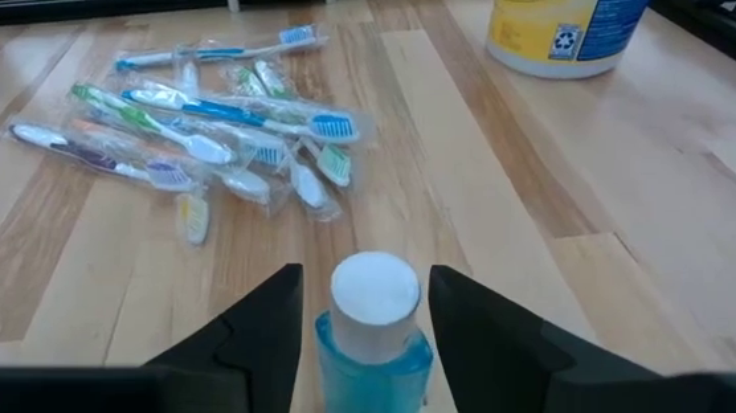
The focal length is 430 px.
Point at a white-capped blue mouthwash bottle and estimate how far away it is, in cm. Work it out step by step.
Location: (373, 350)
Endpoints: (319, 354), (426, 342)
Span in the image = sqrt((426 - 319)^2 + (354 - 342)^2) = 108 px
Actual span: about 3.0 cm
Distance = focal length * actual span / span in the image = 430 * 3.0 / 108 = 11.9 cm
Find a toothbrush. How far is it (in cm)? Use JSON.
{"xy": [203, 147], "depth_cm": 25.1}
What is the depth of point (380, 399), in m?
0.122
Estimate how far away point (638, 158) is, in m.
0.265
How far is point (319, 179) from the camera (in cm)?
26.5
